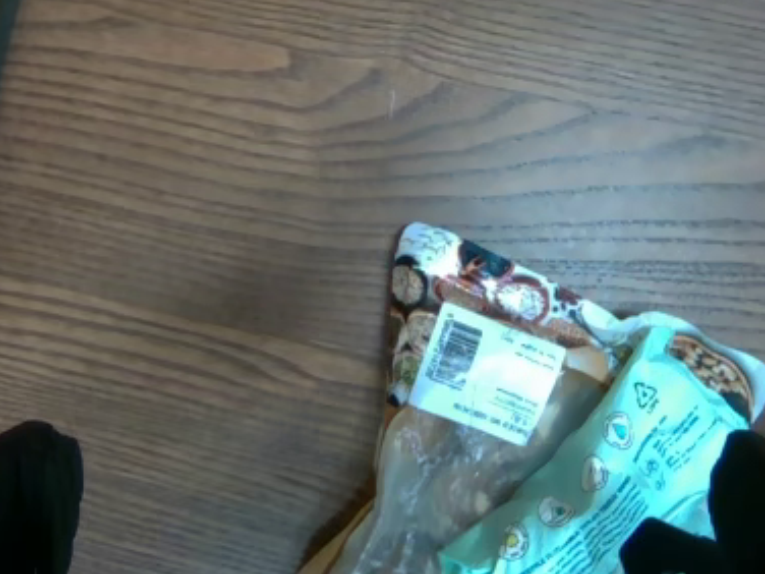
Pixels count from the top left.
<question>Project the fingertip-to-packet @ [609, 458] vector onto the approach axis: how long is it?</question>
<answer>9.6 centimetres</answer>
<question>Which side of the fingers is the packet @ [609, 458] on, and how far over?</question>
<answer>right: 7.6 centimetres</answer>
